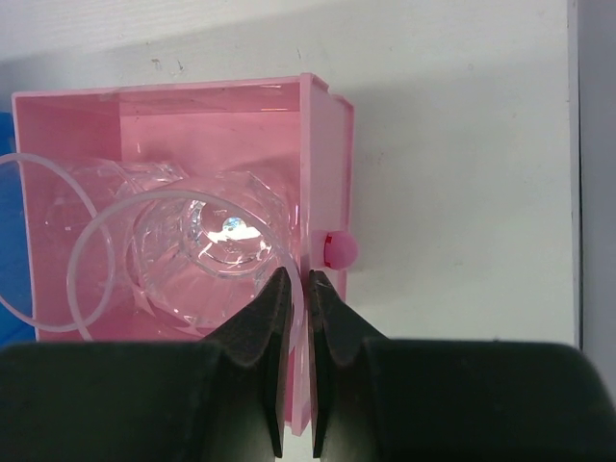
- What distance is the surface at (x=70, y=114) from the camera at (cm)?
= 21.6
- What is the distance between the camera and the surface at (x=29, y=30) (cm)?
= 24.3
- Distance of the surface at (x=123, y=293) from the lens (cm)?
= 24.1
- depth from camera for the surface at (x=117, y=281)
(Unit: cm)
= 23.8
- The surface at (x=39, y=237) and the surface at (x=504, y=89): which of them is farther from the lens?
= surface at (x=504, y=89)
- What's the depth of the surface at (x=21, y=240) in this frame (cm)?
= 24.0
